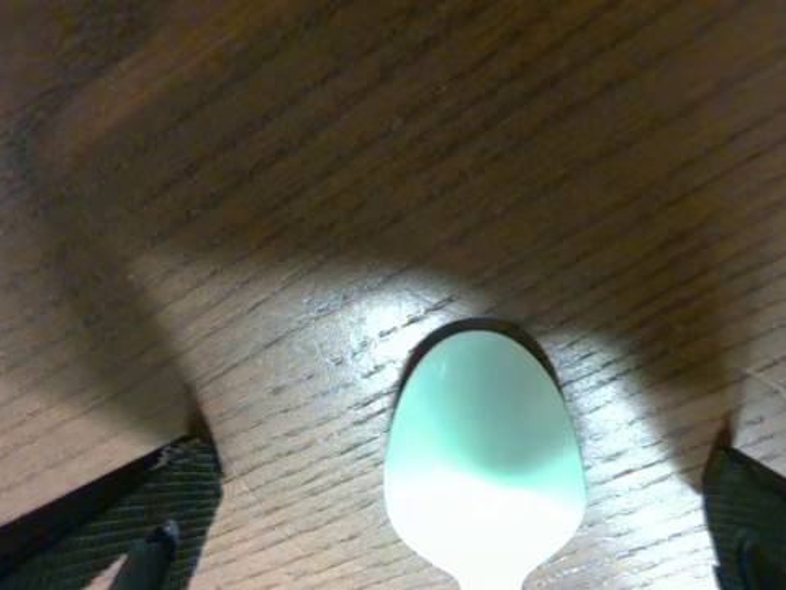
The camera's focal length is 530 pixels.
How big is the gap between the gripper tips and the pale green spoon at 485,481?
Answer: 9 millimetres
